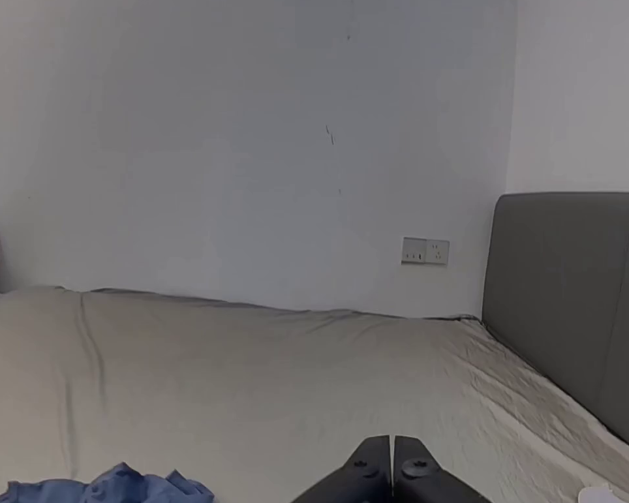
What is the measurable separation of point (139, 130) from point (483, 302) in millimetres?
1520

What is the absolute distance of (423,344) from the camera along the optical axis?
41.62 inches

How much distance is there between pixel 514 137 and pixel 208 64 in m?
1.195

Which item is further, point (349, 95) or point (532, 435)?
point (349, 95)

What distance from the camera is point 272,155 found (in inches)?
52.09

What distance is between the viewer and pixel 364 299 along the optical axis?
1.367 metres

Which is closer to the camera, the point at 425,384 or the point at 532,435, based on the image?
the point at 532,435

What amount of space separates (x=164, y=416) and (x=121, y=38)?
147.4 centimetres

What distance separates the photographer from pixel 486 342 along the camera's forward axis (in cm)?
109.2

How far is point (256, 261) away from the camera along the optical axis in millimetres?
1375

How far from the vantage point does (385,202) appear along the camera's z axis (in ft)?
4.321

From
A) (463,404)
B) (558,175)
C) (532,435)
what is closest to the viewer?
(532,435)

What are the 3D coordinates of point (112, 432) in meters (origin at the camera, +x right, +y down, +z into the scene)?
(-0.378, 0.305, 0.558)

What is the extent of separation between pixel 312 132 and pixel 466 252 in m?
0.726

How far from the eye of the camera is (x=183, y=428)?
60.1 cm

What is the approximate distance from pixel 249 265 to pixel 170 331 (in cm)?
40.9

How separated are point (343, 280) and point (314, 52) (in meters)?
0.861

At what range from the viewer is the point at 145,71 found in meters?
1.312

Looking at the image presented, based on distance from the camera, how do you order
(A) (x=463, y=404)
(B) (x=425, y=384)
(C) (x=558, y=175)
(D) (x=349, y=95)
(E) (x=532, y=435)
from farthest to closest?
1. (D) (x=349, y=95)
2. (C) (x=558, y=175)
3. (B) (x=425, y=384)
4. (A) (x=463, y=404)
5. (E) (x=532, y=435)

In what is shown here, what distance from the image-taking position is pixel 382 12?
1228 millimetres

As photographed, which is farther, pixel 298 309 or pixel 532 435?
pixel 298 309

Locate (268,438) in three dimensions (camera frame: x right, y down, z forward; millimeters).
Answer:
(-93, 321, 594)

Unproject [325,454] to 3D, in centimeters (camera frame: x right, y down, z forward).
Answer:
(0.5, 33.3, 55.5)
